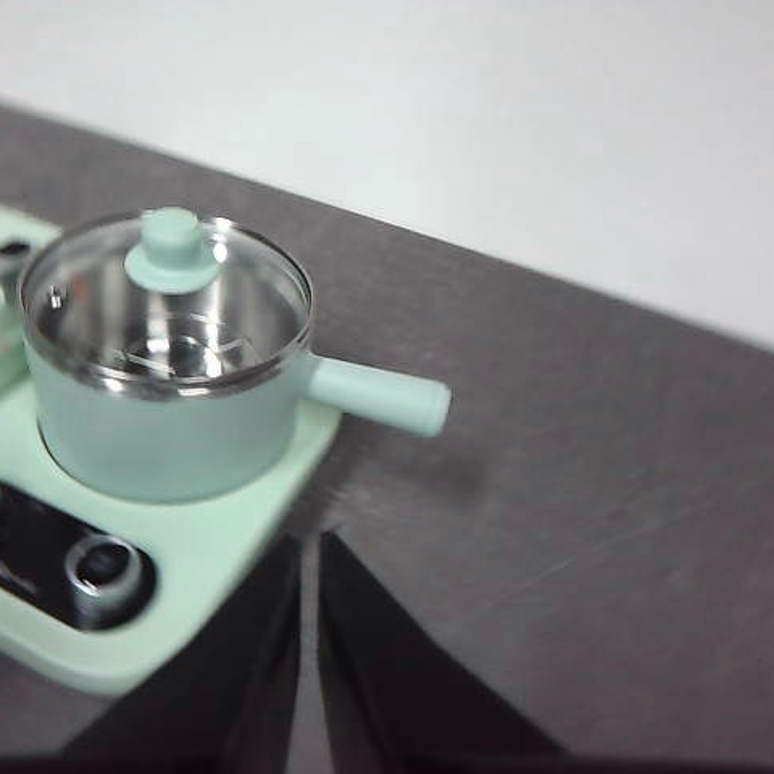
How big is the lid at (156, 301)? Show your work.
Real span ≈ 15.3 cm
Endpoints: (20, 301), (310, 301)
Apparent span = 310 - 20 = 290 px
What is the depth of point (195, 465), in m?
0.38
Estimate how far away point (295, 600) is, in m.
0.10
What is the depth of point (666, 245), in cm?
68.8
